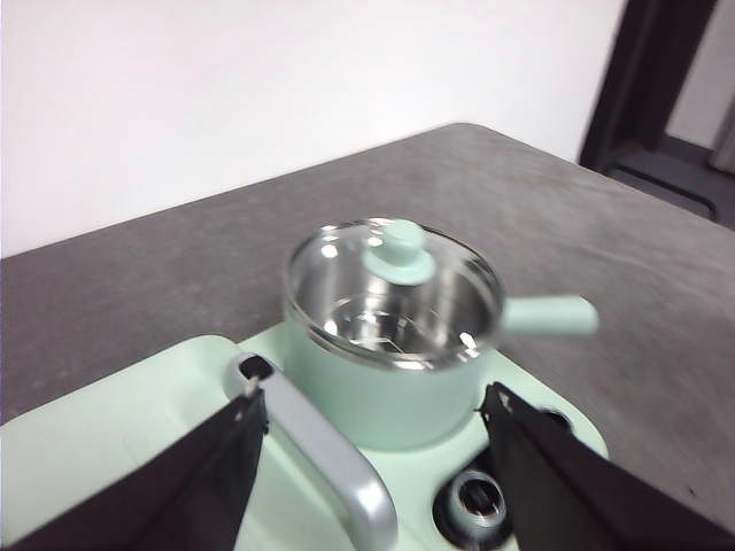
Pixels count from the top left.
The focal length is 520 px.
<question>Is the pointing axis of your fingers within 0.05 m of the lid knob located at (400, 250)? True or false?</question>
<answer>True.</answer>
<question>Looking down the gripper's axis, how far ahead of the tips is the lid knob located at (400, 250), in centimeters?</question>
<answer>Around 22.4 cm forward.</answer>
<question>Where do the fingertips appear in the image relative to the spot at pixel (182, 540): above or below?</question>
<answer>In the image, the fingertips are above the spot at pixel (182, 540).</answer>
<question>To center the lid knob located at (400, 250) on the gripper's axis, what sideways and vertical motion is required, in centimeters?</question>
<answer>Go 1.5 cm right and 3.4 cm down.</answer>
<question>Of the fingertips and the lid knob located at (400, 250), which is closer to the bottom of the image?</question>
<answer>The fingertips are closer to the bottom edge than the lid knob located at (400, 250).</answer>
